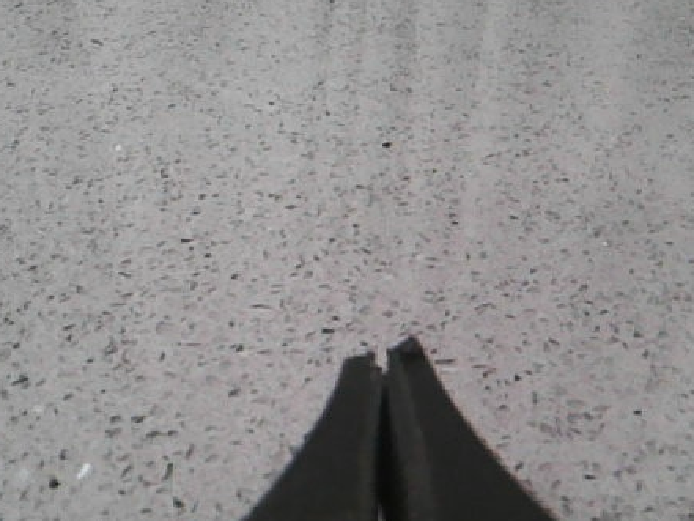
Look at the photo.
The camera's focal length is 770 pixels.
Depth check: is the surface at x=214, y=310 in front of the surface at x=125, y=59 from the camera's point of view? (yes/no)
yes
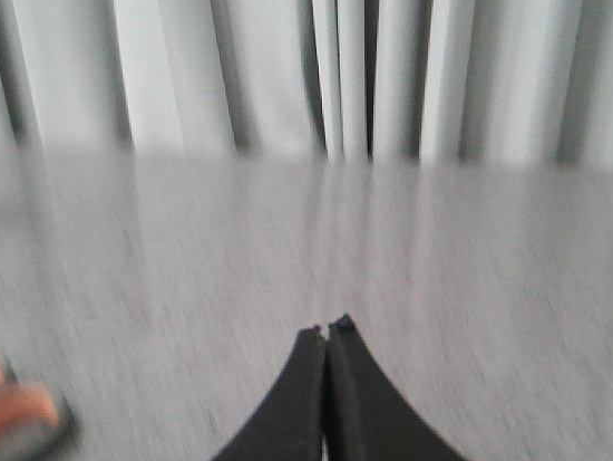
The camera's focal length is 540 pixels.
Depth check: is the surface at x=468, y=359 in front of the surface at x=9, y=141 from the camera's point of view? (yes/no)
yes
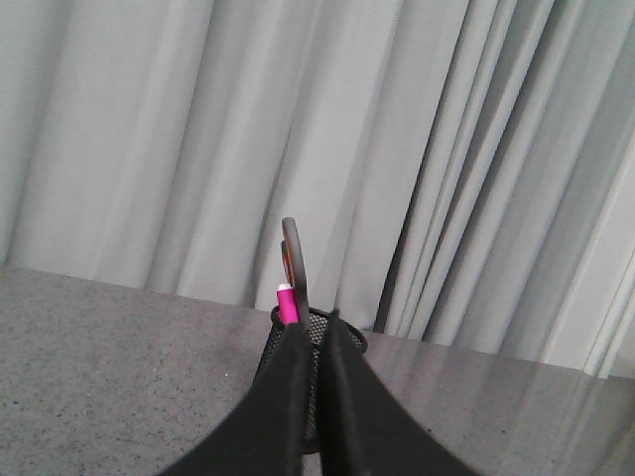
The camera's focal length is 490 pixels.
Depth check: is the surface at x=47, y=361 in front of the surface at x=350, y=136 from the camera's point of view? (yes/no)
yes
